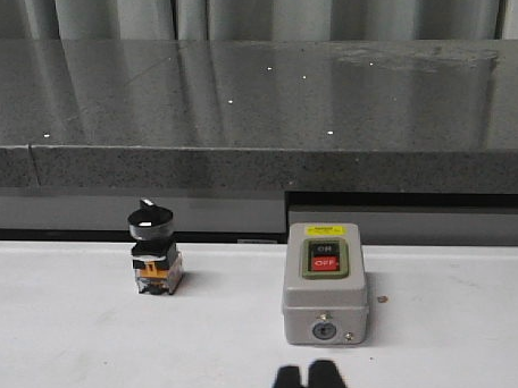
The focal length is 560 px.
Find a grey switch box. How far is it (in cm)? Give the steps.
Pixel: (324, 288)
Edges: (284, 283), (365, 283)
Size in the image = 365 - 284 = 81 px
Real size ≈ 5.4 cm
Distance from the camera = focal length * real size / size in the image = 560 * 5.4 / 81 = 37.3 cm
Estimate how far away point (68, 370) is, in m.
0.376
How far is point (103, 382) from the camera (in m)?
0.365
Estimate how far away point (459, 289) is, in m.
0.456
